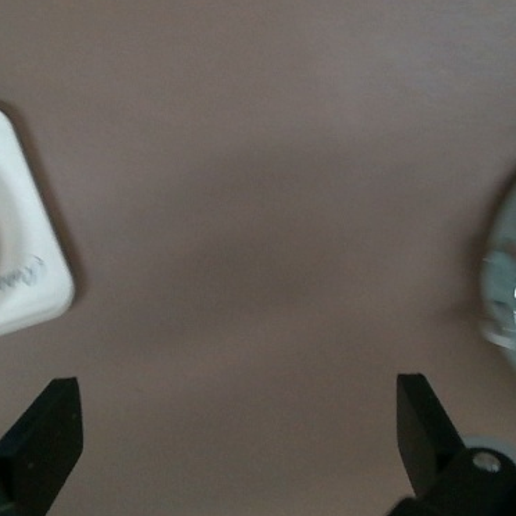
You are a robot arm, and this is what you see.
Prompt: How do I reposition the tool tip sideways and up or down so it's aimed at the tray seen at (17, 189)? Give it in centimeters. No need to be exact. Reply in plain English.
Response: I'd say 24 cm to the left and 2 cm up.

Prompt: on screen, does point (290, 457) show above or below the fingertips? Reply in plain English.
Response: Point (290, 457) appears below the fingertips in the frame.

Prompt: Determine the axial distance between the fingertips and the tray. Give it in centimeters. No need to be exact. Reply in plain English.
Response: Approximately 36 cm.

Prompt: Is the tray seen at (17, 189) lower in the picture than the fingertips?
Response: No.

